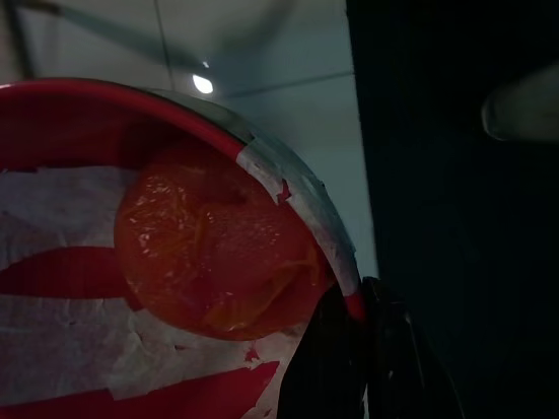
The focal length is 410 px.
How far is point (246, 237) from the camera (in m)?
0.134
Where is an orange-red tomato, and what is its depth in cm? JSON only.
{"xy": [224, 263], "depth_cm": 14.0}
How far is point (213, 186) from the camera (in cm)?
13.3
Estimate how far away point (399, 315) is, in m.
0.081
